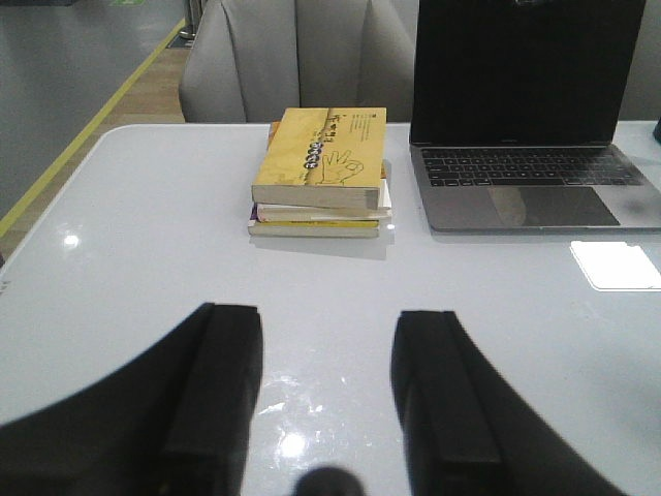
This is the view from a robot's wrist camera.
Question: what is distance between point [26, 210] and point [503, 182]
(Unit: centimeters) Answer in JSON.
Answer: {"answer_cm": 194.5}

Question: Estimate the distance between the camera and point [552, 142]. (Unit: centimeters) Answer in JSON.
Answer: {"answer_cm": 75.9}

Question: depth of point [503, 182]
(Unit: centimeters) Answer in JSON.
Answer: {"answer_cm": 67.4}

Question: What is the Euclidean distance between point [467, 239] and point [244, 52] in centimeters? Answer in JSON.
Answer: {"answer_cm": 65.7}

Question: Distance of point [309, 63] from camera < 50 centimetres? Answer in JSON.
Answer: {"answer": false}

Question: How far from the camera would you say point [26, 210] is in centimeters? Answer in JSON.
Answer: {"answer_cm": 200.1}

Question: What is the true 3D distance from point [552, 142] to point [309, 63] in centimeters? Answer in JSON.
Answer: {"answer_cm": 52.3}

Question: Compute the depth of point [244, 52] in camera coordinates. (Unit: centimeters) Answer in JSON.
Answer: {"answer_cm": 102.4}

